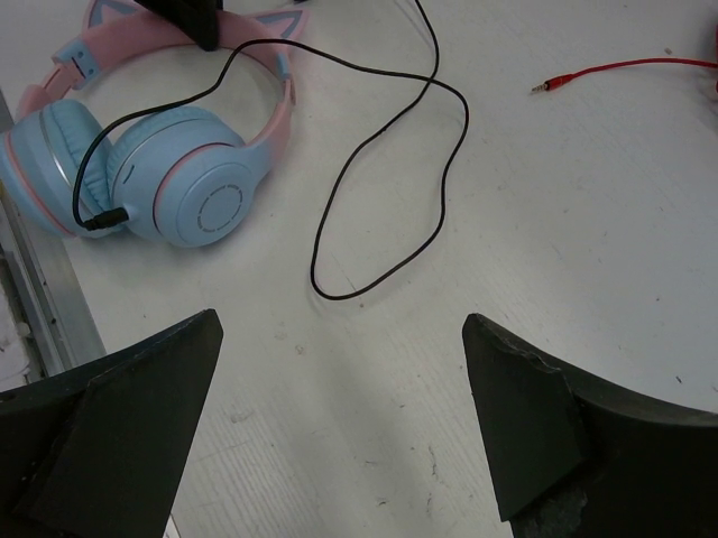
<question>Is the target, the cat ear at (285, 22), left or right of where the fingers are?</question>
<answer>left</answer>
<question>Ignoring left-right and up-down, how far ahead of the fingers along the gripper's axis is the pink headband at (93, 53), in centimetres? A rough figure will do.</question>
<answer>25</answer>
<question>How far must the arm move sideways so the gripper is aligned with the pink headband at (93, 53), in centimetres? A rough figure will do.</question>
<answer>left by 20</answer>
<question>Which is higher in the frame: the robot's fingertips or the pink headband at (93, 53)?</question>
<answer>the pink headband at (93, 53)</answer>
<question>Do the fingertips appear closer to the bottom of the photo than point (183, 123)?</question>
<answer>yes</answer>
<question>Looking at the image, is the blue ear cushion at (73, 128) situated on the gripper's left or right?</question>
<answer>left</answer>
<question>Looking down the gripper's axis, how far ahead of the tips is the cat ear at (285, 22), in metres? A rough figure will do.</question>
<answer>0.27</answer>
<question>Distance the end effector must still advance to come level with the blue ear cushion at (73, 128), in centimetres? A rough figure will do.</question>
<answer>13</answer>
